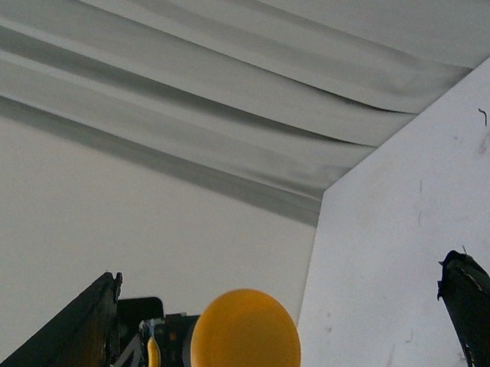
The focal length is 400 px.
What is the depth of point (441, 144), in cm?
55.2
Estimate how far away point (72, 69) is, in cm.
70.7
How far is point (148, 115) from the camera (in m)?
0.798
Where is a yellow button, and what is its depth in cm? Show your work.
Pixel: (245, 344)
Edge pixels: (191, 354), (299, 354)
Size in pixels = 299 − 191 = 108 px
Physical size ≈ 3.2 cm
Distance from the camera = focal length × physical size / size in pixels = 400 × 3.2 / 108 = 11.9 cm
